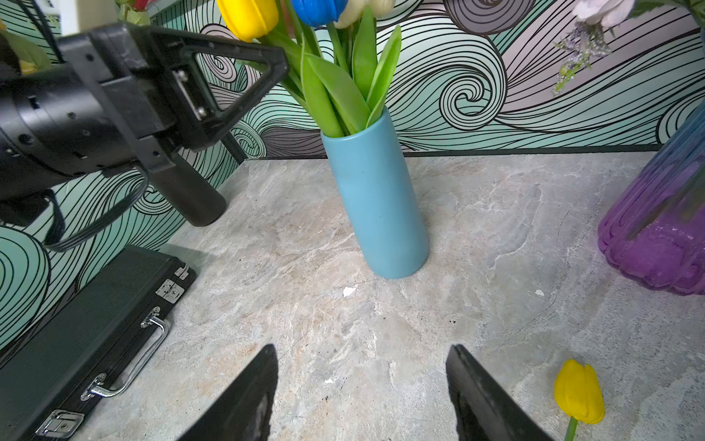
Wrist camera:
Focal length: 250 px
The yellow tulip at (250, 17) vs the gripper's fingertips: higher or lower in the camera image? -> The yellow tulip at (250, 17) is higher in the camera image.
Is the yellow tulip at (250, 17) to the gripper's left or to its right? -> Left, no doubt.
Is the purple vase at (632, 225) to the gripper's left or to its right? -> Right, no doubt.
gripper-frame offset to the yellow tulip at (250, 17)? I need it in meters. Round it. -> The gripper should go 0.07 m left, 0.12 m up and 0.13 m forward.
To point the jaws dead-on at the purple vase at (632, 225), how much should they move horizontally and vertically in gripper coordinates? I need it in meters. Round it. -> To line the gripper up with the purple vase at (632, 225) in its own frame, it should move 0.28 m right and 0.03 m down.
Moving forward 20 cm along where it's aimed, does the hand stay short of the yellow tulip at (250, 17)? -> No.
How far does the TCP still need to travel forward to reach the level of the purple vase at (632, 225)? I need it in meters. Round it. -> Approx. 0.17 m.
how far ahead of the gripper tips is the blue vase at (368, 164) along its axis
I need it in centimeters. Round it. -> Approximately 18 cm.
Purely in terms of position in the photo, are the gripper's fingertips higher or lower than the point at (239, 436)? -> The gripper's fingertips are higher in the photo.
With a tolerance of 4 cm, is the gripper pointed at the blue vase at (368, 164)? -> Yes.
